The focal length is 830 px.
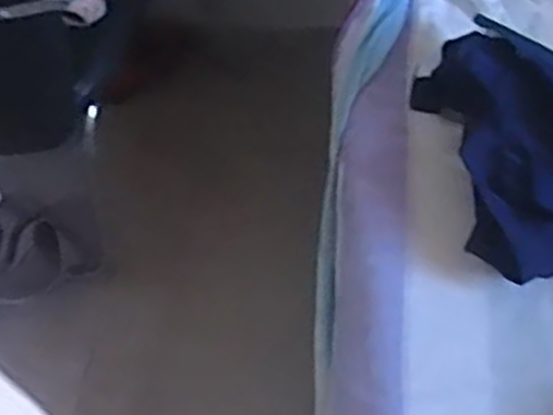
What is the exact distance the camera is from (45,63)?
118.9cm

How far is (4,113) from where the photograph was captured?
1.197m

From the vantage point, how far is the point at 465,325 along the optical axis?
94.5cm

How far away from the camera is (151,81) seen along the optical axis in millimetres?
1627

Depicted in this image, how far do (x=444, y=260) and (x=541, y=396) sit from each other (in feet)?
0.638

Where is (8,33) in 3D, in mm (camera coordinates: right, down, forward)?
(-327, -219, 1123)

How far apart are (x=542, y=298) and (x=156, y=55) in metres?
0.950

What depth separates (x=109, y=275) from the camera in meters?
1.528

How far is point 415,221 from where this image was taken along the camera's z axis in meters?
1.019

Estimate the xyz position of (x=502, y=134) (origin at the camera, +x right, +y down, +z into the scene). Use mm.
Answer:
(279, -90, 1000)

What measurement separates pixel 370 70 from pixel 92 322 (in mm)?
662

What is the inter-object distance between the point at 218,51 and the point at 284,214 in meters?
0.344

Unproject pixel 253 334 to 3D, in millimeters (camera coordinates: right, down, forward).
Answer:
(-33, 213, 1431)

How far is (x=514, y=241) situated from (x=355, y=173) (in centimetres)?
27.7

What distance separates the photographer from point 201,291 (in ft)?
4.862

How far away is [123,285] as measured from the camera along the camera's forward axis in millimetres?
1517

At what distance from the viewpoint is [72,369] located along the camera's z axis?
147.0 centimetres

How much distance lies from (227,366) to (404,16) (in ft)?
2.096
